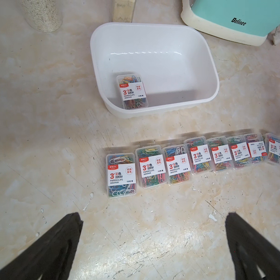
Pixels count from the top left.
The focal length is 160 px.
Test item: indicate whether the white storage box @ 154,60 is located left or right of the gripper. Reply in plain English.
To center on the white storage box @ 154,60, the arm must translate right.
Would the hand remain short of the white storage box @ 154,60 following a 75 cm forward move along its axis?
No
